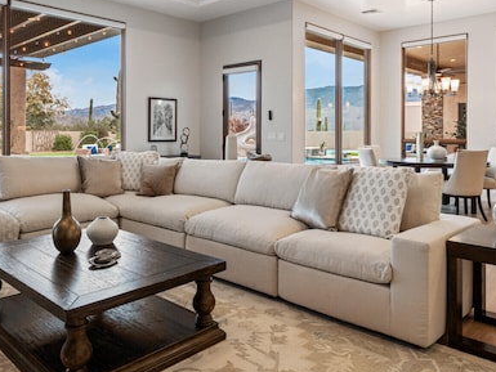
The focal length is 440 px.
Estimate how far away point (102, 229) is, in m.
2.795
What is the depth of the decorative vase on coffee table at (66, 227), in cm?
261.7
